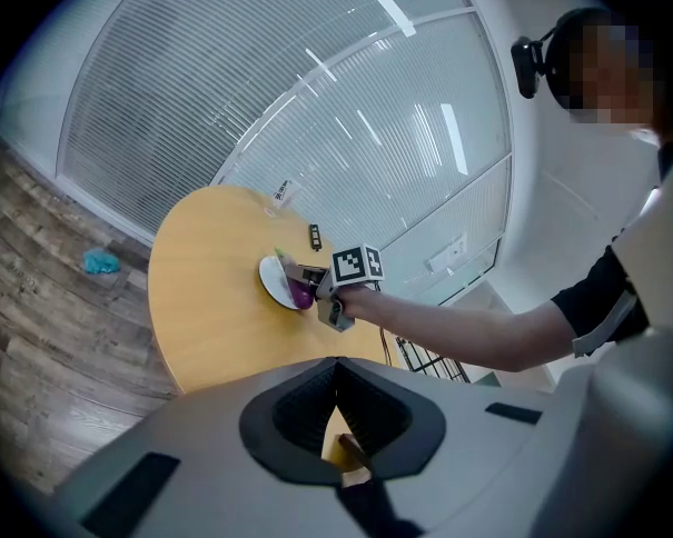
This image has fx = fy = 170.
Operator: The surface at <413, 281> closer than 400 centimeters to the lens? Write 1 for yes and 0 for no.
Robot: 1
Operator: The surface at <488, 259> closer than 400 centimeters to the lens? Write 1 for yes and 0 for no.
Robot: 1
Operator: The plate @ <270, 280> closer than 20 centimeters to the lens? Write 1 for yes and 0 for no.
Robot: 0
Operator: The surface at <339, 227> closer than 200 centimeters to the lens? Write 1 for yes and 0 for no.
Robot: 1
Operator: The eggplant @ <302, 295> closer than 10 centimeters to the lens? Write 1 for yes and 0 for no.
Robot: 0
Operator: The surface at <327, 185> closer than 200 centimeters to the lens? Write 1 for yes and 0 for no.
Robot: 1
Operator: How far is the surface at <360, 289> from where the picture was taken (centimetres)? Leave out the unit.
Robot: 30
